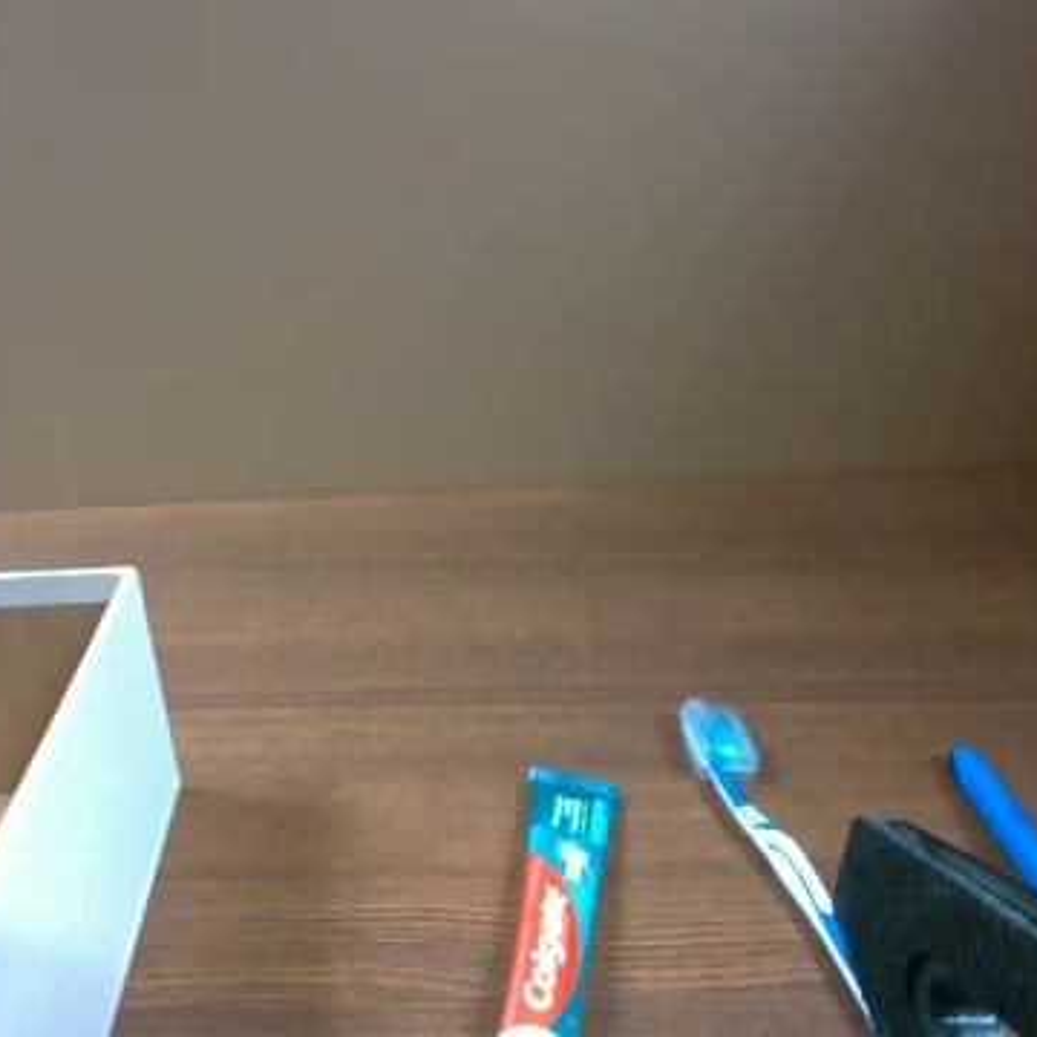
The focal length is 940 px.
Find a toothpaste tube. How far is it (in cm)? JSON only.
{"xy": [574, 802], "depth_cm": 34.7}
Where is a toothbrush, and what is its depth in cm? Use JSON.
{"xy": [721, 747], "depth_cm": 37.2}
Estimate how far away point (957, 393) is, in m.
0.612
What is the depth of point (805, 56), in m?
0.517
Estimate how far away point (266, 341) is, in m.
0.585
